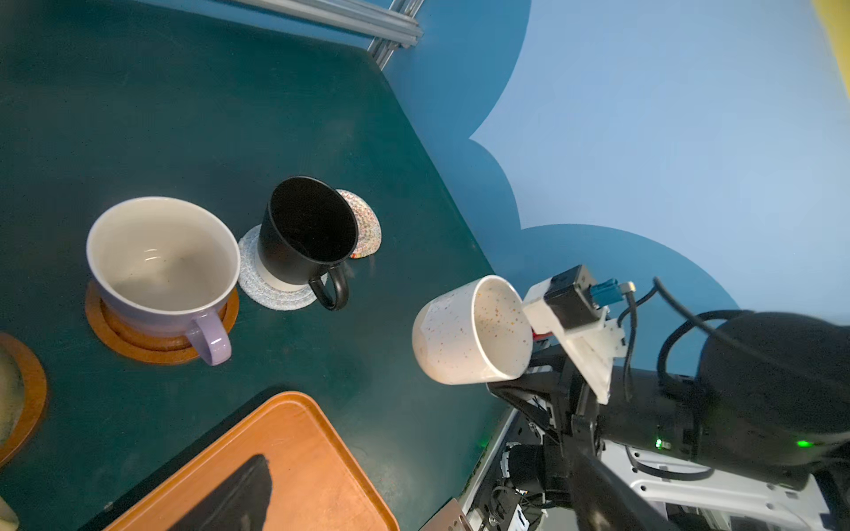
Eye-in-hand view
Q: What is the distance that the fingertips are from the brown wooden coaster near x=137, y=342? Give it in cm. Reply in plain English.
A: Right now, the brown wooden coaster near x=137, y=342 is 28.3 cm from the gripper tips.
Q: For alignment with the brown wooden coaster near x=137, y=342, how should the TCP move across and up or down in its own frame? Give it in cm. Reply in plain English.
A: The alignment correction needed for the brown wooden coaster near x=137, y=342 in the gripper's own frame is 23.5 cm left and 5.9 cm down.
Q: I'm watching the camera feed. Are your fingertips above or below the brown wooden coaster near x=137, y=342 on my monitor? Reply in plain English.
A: The fingertips appear below the brown wooden coaster near x=137, y=342 in the camera image.
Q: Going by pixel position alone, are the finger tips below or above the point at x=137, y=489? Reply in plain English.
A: The finger tips appear above the point at x=137, y=489 in the picture.
